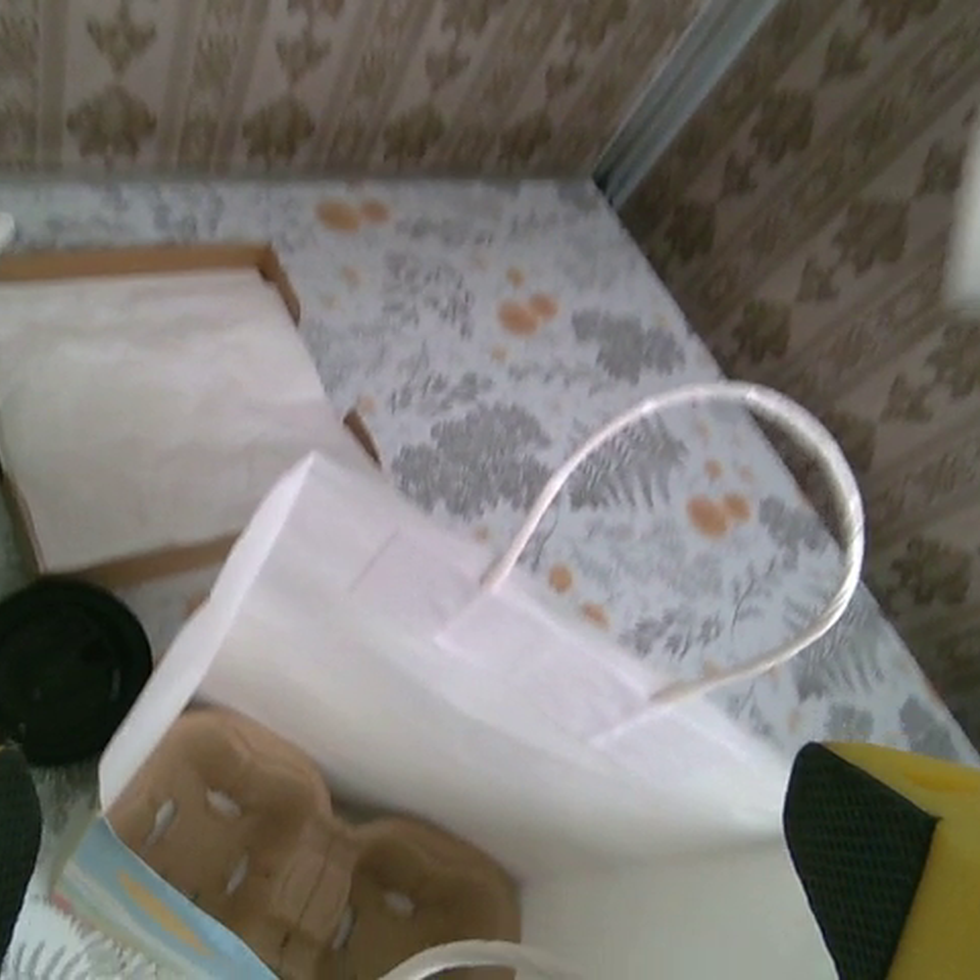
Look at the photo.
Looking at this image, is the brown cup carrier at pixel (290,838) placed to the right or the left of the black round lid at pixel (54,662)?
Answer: Right
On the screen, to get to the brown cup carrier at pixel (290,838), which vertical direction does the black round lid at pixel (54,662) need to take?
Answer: Down
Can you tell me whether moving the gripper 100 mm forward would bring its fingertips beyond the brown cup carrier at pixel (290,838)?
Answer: No
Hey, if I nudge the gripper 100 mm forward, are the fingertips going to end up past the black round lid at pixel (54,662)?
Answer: No
